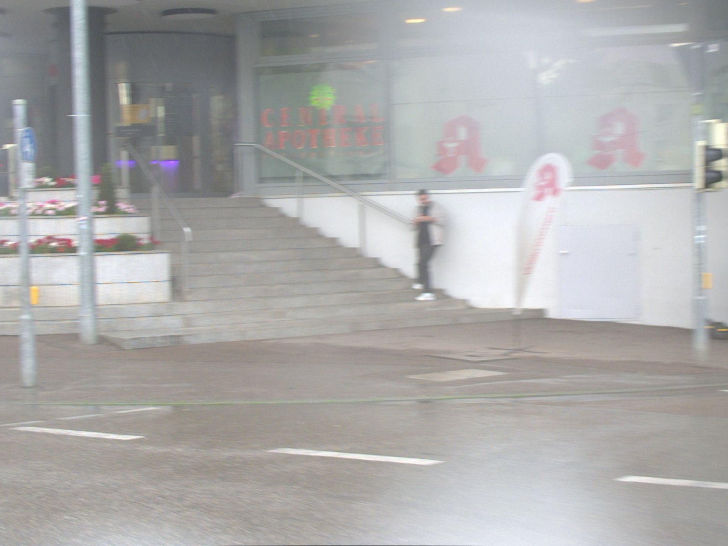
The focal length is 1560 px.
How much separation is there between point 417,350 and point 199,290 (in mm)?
3786

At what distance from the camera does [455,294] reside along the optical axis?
2484cm

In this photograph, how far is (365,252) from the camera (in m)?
25.3

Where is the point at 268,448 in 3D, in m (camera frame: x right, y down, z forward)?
(-0.77, 1.41, 12.59)

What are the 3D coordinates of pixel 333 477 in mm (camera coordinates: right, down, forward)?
(-215, 1428, 10992)

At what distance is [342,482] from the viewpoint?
419 inches

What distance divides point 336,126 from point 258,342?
17.6 ft

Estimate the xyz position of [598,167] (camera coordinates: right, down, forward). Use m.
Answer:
(3.65, -1.63, 24.35)

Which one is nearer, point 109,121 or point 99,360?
point 99,360

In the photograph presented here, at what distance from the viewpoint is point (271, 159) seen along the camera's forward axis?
26260mm

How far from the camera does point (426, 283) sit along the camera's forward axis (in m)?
24.8

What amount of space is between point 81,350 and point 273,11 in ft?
24.9

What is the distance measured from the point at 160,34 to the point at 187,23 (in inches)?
69.3

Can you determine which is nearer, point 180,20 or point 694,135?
point 694,135

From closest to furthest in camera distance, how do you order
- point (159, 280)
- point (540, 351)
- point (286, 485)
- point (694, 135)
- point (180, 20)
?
1. point (286, 485)
2. point (540, 351)
3. point (159, 280)
4. point (694, 135)
5. point (180, 20)

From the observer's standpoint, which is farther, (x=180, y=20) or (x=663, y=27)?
(x=180, y=20)

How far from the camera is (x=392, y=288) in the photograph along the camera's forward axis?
2455cm

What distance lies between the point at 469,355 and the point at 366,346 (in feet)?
5.44

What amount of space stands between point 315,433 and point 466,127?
1213cm

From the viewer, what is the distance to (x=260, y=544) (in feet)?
27.3

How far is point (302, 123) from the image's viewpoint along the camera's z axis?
2601cm

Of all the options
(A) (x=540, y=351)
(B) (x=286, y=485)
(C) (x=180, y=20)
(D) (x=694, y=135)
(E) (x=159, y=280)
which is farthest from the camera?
(C) (x=180, y=20)

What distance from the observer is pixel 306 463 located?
11520mm
